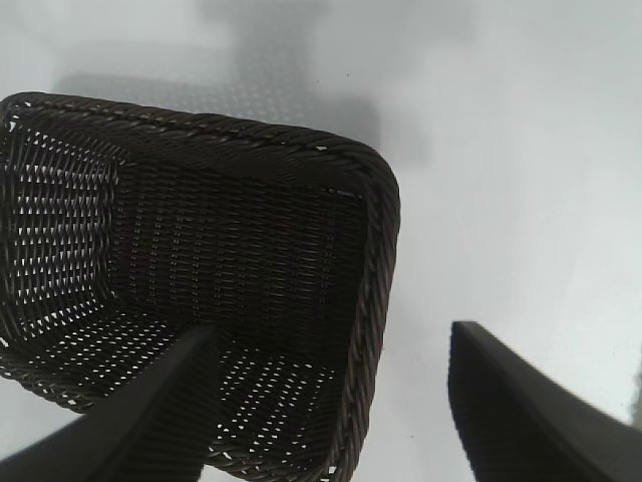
Which is nearest the camera out of the spot at pixel 408,391 and the spot at pixel 284,424? spot at pixel 284,424
Give me the range from the camera to the spot at pixel 225,54. (in centimetres) Leave out the unit. 38.2
How far is the spot at pixel 605,118 located from the spot at pixel 613,213? (in centimetres) Leave out the unit. 6.0
What is the distance between the camera and the spot at pixel 548,355? (in centimetres) Leave out the unit. 34.4
Camera-to-spot at pixel 613,213 range? (in centimetres) Leave out the unit. 33.1
What's the depth of the spot at pixel 410,336 in this frame? (in centimetres) Leave out the unit. 36.8
